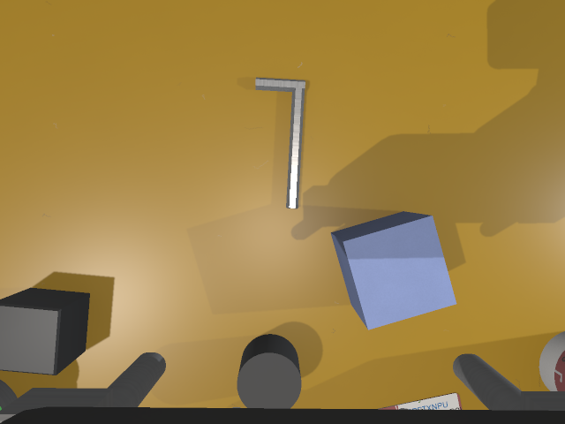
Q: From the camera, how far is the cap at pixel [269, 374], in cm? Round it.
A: It's about 24 centimeters away.
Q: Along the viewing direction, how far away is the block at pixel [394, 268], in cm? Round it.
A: 22 centimeters.
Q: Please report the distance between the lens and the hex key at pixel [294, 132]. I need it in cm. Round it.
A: About 26 centimeters from the camera.
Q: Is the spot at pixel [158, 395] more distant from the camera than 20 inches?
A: No.
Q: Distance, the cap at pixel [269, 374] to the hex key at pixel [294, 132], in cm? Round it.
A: Roughly 14 centimeters.
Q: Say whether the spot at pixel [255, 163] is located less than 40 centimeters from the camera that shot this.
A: Yes.
